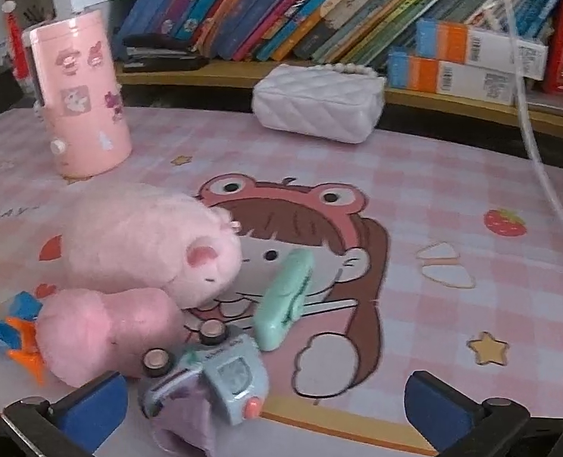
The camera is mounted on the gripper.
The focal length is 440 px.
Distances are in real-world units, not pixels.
The spot at pixel <122, 203> and the spot at pixel <539, 156> are 423 mm apart.
Looking at the spot at pixel <267, 298> and the spot at pixel <171, 143>, the one further back is the spot at pixel <171, 143>.
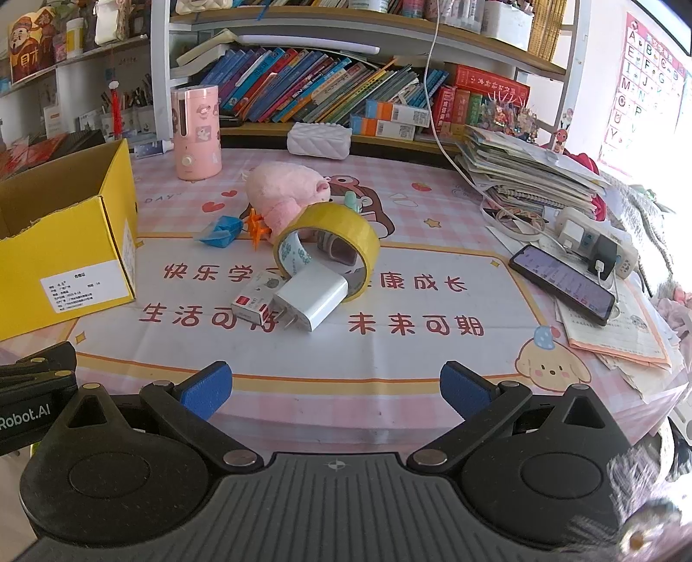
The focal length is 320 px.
The spot at pixel <438, 230> and the spot at pixel <148, 298> are 375 mm apart.
Looking at the spot at pixel <148, 298> and the spot at pixel <438, 230>, the one further back is the spot at pixel <438, 230>.
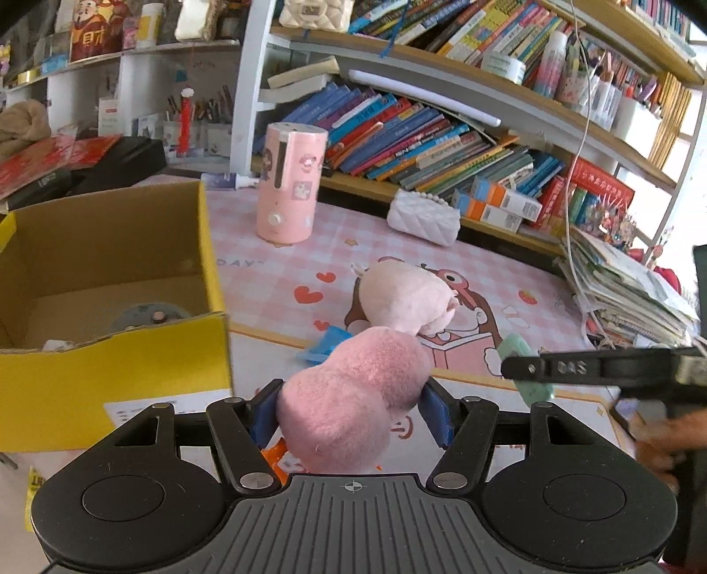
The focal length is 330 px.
The spot at pixel <369, 375> and the spot at pixel <606, 219> are 718 mm apart.
Looking at the spot at pixel <267, 504> and the spot at pixel <440, 247>, the one further back is the spot at pixel <440, 247>.
